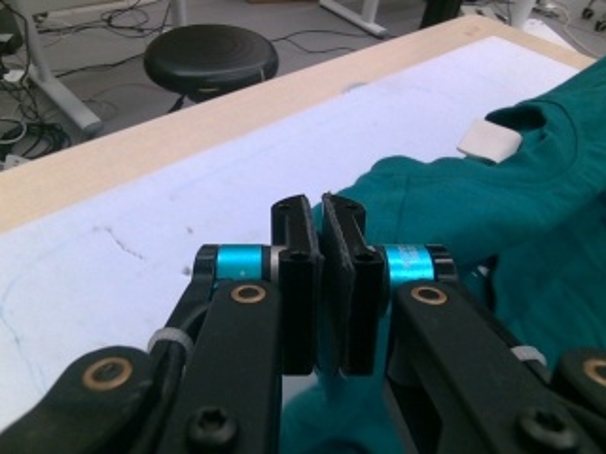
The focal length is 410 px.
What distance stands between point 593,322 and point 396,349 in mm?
199

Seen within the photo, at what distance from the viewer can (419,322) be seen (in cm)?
6.6

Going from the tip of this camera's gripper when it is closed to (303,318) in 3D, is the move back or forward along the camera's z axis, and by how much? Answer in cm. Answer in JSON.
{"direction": "back", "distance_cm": 3.1}

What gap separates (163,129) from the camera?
354 mm

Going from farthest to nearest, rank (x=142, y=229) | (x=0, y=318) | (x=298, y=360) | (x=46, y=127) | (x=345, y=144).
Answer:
(x=46, y=127) > (x=345, y=144) > (x=142, y=229) > (x=0, y=318) > (x=298, y=360)

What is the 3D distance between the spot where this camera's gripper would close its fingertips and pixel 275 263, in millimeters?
31

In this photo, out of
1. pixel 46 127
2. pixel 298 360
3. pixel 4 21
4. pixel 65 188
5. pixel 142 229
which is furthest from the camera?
pixel 4 21

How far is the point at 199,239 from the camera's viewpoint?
257mm

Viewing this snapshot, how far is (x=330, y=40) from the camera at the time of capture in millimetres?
2054

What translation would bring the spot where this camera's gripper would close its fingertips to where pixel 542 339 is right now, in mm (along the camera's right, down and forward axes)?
(118, 50, 101)

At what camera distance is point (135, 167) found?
1.014 ft

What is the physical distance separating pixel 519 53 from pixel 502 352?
559mm

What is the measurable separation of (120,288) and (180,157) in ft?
0.43

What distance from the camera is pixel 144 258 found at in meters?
0.24

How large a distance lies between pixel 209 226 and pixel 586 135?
0.21 meters

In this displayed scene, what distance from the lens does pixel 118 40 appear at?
1.83 meters

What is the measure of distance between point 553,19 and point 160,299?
327.4 cm

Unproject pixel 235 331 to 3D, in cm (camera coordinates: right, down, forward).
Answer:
(-1.0, 1.6, 6.2)

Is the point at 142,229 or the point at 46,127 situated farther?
the point at 46,127

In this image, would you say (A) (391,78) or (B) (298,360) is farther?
(A) (391,78)

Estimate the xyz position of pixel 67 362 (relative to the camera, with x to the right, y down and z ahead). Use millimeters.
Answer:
(-116, 67, 195)

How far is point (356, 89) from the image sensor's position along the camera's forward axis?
16.11 inches

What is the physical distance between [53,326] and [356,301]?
0.19m

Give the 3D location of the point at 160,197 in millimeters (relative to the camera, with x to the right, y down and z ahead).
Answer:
(-99, -20, 278)

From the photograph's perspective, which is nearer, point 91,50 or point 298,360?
point 298,360

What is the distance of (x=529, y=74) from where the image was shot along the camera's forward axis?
1.556 feet

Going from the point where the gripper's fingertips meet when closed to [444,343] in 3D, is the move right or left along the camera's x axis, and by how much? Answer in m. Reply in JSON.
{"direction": "right", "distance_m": 0.018}
